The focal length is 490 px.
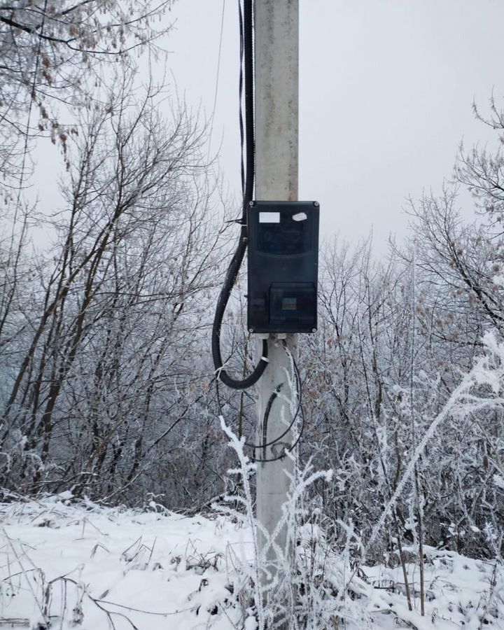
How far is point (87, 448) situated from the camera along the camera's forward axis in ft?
23.5

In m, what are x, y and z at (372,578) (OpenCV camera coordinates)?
(0.56, 1.22, 2.26)

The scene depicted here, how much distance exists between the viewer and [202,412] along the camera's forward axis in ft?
31.1

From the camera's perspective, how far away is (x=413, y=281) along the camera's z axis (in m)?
1.90

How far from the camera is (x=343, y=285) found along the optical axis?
12.8 metres

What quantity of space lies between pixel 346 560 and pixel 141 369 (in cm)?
643

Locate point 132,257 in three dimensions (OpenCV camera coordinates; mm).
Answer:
(-2002, -957, 8156)

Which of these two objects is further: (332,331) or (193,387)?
(332,331)

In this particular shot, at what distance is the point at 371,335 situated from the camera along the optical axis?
6746 mm

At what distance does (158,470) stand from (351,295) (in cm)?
617

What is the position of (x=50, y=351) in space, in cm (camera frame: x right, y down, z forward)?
(-287, 52, 694)

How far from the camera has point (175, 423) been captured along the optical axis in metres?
8.68

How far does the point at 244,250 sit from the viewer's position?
1.95 meters

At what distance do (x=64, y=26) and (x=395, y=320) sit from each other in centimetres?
662

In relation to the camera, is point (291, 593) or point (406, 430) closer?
point (291, 593)

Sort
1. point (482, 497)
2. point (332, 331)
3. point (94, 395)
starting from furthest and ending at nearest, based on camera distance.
point (332, 331), point (94, 395), point (482, 497)

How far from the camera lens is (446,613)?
1.93m

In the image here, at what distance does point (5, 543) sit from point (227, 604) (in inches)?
58.9

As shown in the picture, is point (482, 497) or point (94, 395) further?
point (94, 395)

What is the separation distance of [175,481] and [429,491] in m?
7.51

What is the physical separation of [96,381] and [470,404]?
6.45 meters

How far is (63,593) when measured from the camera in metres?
1.96

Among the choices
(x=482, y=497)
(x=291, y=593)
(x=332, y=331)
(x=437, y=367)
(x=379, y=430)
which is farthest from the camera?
(x=332, y=331)
